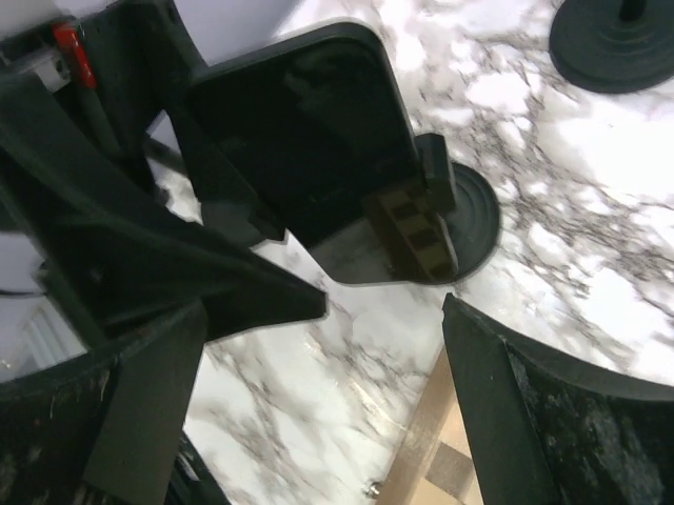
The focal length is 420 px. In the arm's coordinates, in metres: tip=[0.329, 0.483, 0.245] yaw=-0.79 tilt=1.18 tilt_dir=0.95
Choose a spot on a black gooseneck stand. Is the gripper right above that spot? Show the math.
Black gooseneck stand: pixel (609, 46)
Where the gripper would land: (432, 344)
Gap right in the picture: about 0.162 m
Gap up in the picture: about 0.225 m
Picture right, in the arm's axes = (cos(yaw), sin(yaw)) = (cos(-0.79), sin(-0.79)) = (0.704, -0.710)
Picture up, in the arm's axes = (-sin(yaw), cos(yaw)) = (0.710, 0.704)
Move = gap right * picture right + gap up * picture up = 0.162 * (0.704, -0.710) + 0.225 * (0.710, 0.704) = (0.274, 0.043) m
Goal = tip + move = (0.329, 0.483) + (0.274, 0.043) = (0.603, 0.526) m
Distance to move = sqrt(0.274^2 + 0.043^2) = 0.277 m
Lined up (within 0.02 m)? 0.277 >= 0.02, so no
